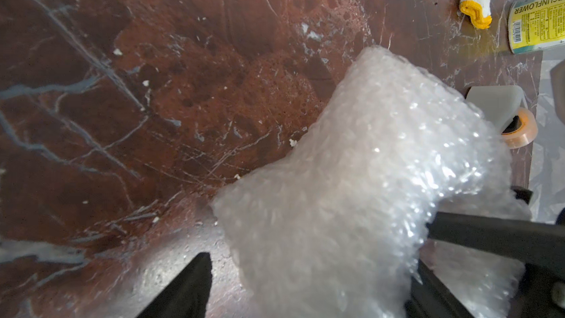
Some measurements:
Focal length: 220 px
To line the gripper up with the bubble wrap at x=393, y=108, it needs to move 0.041 m right.
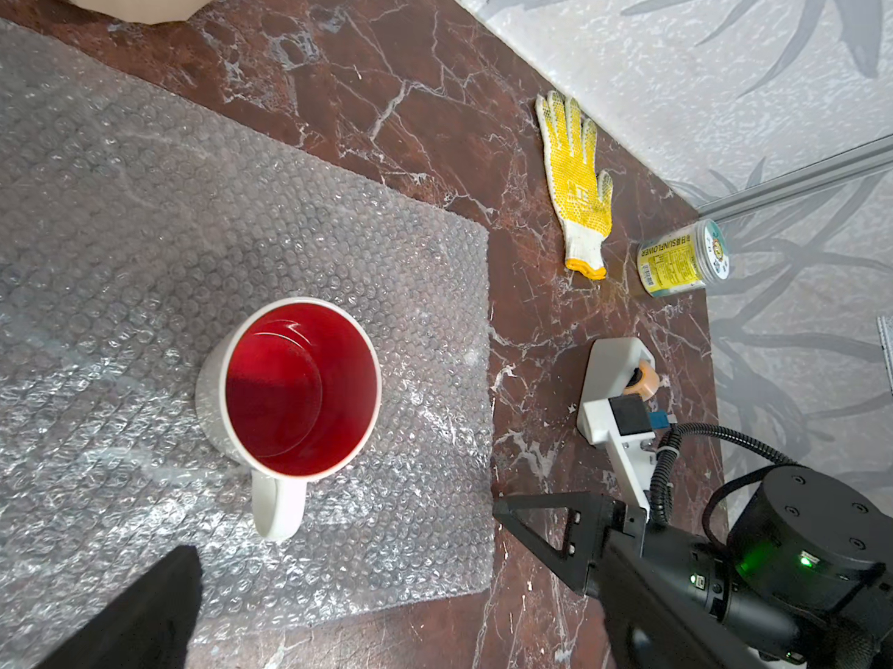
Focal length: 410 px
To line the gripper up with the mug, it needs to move 0.071 m left.
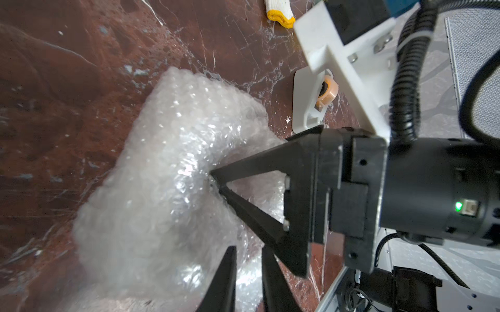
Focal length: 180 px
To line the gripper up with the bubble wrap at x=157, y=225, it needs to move 0.046 m left.
